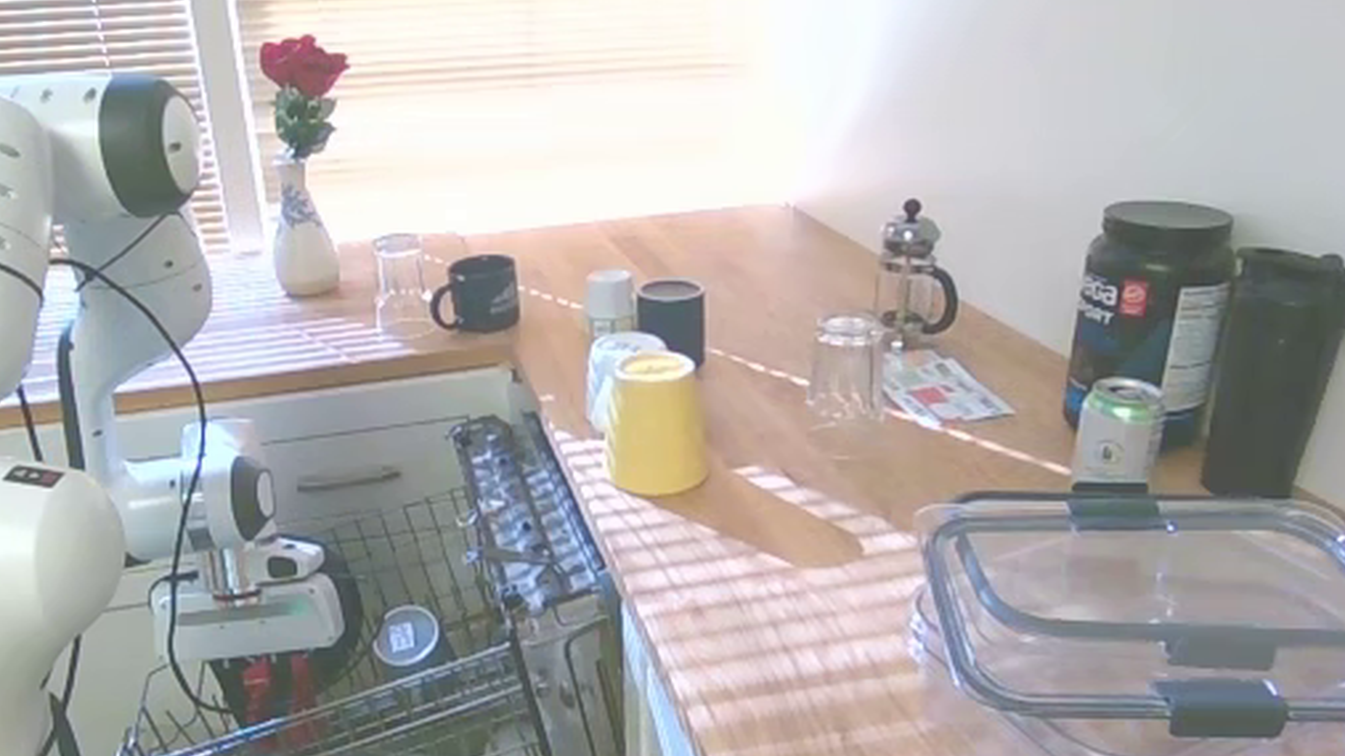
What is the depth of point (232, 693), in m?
1.122
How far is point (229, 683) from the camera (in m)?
1.122
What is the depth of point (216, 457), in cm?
101.5
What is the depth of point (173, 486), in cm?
98.8
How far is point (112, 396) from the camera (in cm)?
92.0
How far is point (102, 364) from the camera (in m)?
0.901
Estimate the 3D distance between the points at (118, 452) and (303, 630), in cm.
28.1
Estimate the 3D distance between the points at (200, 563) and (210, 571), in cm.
1.6
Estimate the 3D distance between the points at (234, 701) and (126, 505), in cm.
27.9
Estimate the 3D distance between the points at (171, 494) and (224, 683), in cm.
25.8
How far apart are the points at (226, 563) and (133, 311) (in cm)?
32.4
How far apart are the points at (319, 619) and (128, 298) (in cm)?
41.0
